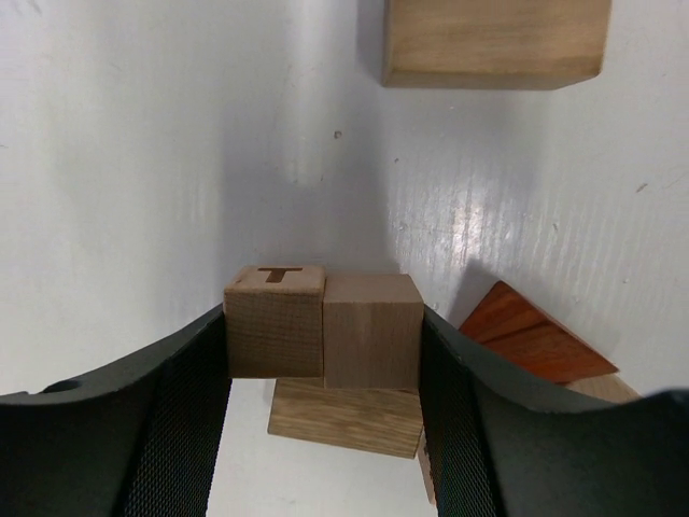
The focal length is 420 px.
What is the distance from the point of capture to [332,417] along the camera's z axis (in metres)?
0.16

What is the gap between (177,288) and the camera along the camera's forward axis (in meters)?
0.16

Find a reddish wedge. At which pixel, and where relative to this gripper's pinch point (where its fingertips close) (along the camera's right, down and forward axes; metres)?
[524,337], offset (0.063, 0.006, -0.018)

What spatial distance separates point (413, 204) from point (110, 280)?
120 mm

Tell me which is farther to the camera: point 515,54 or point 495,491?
point 515,54

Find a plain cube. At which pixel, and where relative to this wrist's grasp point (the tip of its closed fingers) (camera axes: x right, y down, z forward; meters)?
(371,329), offset (0.014, 0.002, -0.025)

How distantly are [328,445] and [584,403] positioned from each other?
0.387ft

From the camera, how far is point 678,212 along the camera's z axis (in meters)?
0.15

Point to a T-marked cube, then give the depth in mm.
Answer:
[276,322], 124 mm

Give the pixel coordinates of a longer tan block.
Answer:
(490, 41)

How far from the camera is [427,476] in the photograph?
163 millimetres

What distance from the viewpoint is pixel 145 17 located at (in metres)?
0.14

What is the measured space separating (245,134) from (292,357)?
7.9 centimetres

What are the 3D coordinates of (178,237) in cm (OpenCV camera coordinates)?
(-6.2, -0.9, 15.8)

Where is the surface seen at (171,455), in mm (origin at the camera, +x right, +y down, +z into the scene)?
(-38, 43, 93)

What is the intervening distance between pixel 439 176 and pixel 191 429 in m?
0.11

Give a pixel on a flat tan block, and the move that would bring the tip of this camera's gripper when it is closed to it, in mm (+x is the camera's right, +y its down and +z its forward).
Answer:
[345, 418], offset (7, 42, 11)

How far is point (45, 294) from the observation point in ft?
0.54

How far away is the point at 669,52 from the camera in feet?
0.46

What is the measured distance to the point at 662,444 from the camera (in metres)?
0.04

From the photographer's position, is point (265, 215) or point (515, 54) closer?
point (515, 54)

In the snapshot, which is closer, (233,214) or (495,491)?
(495,491)
